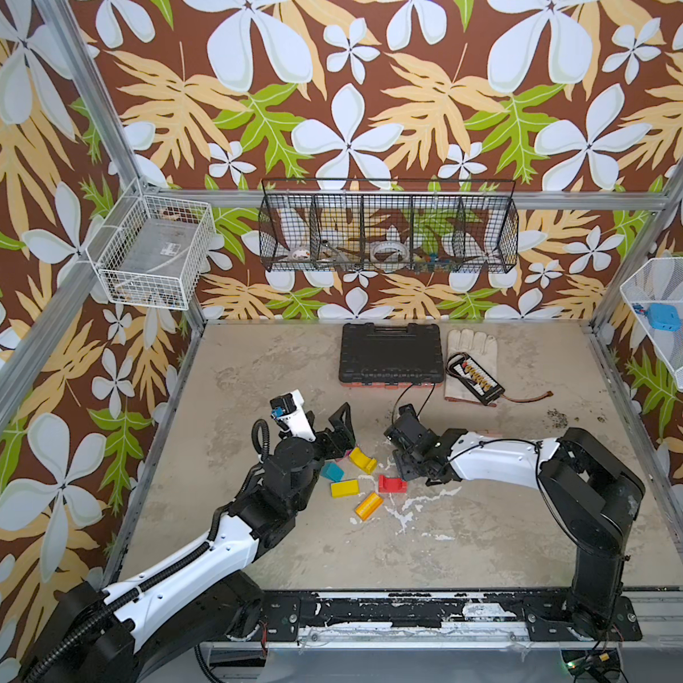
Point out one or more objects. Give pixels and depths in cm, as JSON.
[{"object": "white tape roll", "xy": [381, 250], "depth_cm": 99.9}, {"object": "black wire basket", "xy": [332, 225], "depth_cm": 99.4}, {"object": "black plastic tool case", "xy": [411, 353], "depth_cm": 110.3}, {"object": "black base mounting rail", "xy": [279, 617], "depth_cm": 75.0}, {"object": "orange cylinder wood block", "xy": [367, 508], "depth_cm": 87.6}, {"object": "white work glove", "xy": [482, 349], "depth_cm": 114.9}]
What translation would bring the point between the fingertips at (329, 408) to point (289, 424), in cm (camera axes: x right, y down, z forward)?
-5.3, 1.3, -11.0
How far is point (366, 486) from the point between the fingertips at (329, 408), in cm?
22.6
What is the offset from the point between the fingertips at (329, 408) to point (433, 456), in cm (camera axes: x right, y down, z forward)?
18.4, 6.6, -11.6
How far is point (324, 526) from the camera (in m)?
0.864
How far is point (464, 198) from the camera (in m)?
0.925
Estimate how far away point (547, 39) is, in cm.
73.2
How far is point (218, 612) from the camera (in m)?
0.602
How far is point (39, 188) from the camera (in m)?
0.670
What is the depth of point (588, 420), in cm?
103.0
